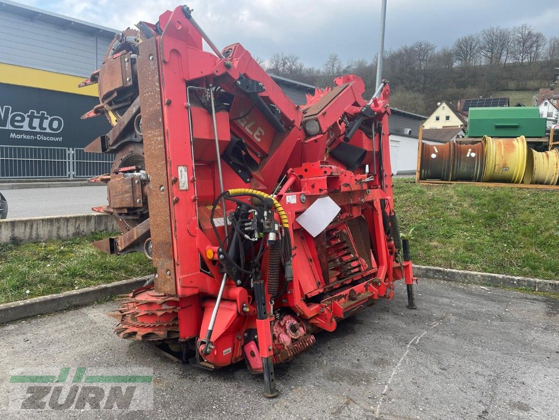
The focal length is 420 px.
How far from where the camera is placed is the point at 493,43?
6308 centimetres

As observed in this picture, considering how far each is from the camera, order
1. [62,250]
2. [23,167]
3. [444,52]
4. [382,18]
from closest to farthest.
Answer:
1. [62,250]
2. [382,18]
3. [23,167]
4. [444,52]

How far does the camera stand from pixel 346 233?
4.20 metres

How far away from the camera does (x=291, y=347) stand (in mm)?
3163

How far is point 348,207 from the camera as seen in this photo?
4.27 metres

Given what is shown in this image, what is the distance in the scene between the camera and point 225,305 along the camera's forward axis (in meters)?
3.06

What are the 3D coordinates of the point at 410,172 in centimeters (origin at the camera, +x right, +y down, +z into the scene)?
(921, -263, 2948)

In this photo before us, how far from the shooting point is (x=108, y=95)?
3.59m

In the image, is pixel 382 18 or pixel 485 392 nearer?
pixel 485 392

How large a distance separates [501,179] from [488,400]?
7.29 metres

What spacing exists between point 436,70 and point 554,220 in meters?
58.3

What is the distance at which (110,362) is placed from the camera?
3.30 meters

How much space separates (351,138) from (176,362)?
2.94 meters

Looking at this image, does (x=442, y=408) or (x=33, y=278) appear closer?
(x=442, y=408)

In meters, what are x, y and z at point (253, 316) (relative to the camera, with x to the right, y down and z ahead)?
(-0.19, 0.80, 3.16)

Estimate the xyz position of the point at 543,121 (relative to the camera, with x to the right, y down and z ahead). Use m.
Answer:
(6.52, -2.20, 10.35)

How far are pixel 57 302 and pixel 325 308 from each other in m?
2.80

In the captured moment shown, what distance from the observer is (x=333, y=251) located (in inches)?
159

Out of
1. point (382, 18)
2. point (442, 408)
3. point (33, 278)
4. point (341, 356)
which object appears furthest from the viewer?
point (382, 18)

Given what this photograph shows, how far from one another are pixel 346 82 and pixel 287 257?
2604 mm

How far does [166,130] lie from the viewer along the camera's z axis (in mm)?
2863

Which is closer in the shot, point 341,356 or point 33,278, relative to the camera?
point 341,356

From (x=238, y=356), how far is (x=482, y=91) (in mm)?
66460
